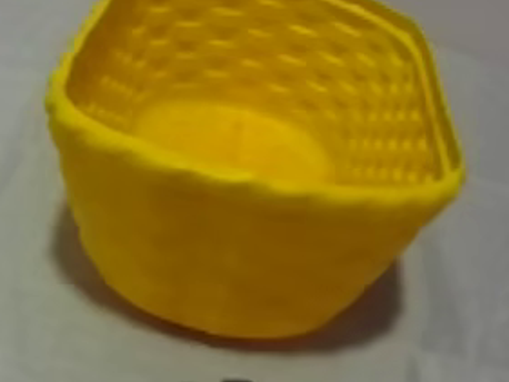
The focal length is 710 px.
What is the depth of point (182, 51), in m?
0.425
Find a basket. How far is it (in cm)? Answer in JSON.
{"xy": [250, 124], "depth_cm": 44.9}
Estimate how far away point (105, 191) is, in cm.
27.1
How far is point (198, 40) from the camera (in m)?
0.424
